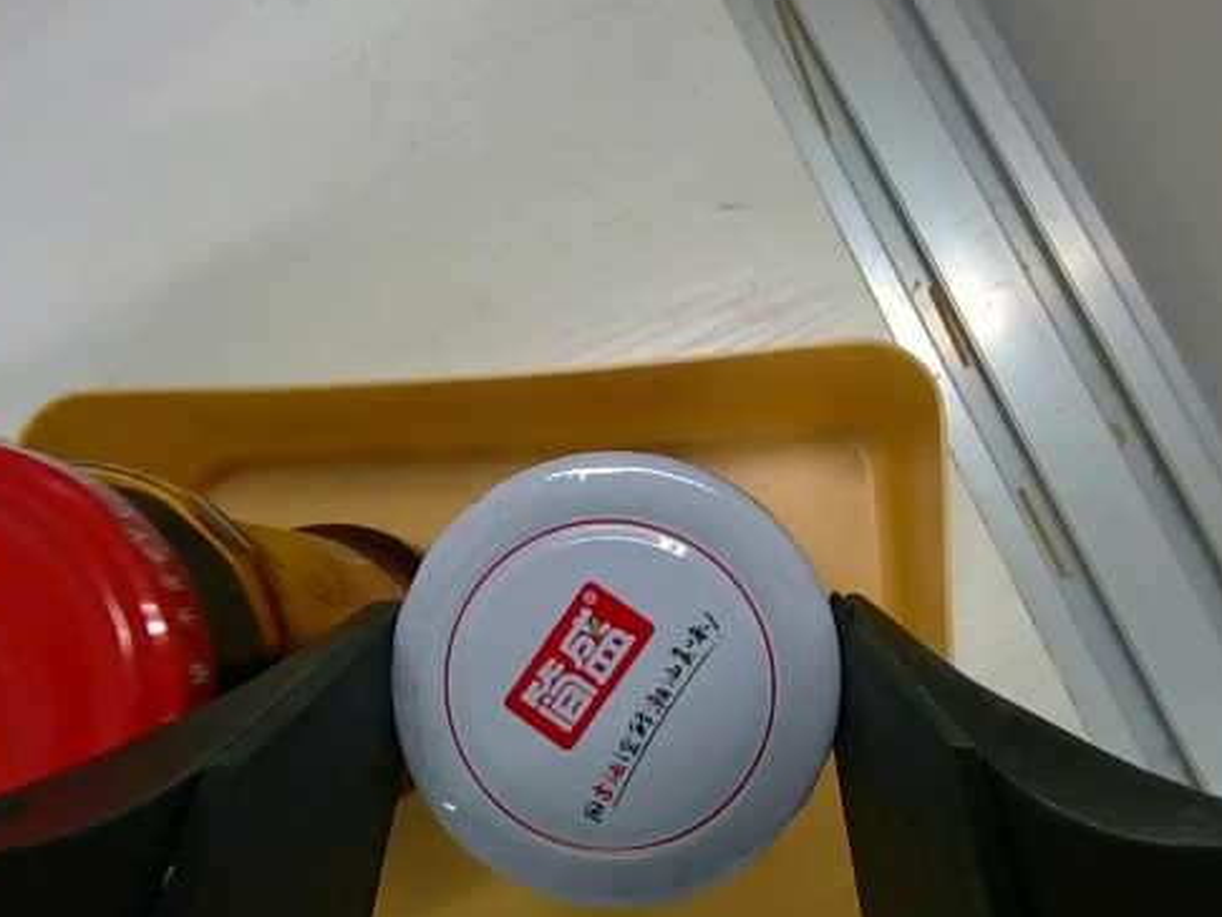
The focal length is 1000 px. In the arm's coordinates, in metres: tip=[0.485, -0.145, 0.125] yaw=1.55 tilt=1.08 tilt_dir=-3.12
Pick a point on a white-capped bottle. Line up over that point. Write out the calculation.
White-capped bottle: pixel (613, 681)
Going straight down, the gripper lands at: (622, 619)
Error right in the picture ≈ 0.002 m
Error up in the picture ≈ -0.010 m
Picture right, in the arm's axes = (cos(yaw), sin(yaw)) = (cos(1.55), sin(1.55)) = (0.021, 1.000)
Picture up, in the arm's axes = (-sin(yaw), cos(yaw)) = (-1.000, 0.021)
Move = error right × picture right + error up × picture up = 0.002 × (0.021, 1.000) + (-0.010) × (-1.000, 0.021) = (0.010, 0.002) m
New position = tip + move = (0.485, -0.145) + (0.010, 0.002) = (0.495, -0.143) m
Distance to move = √(0.010² + 0.002²) = 0.010 m
Lined up already (within 0.02 m)? 0.010 < 0.02, so yes
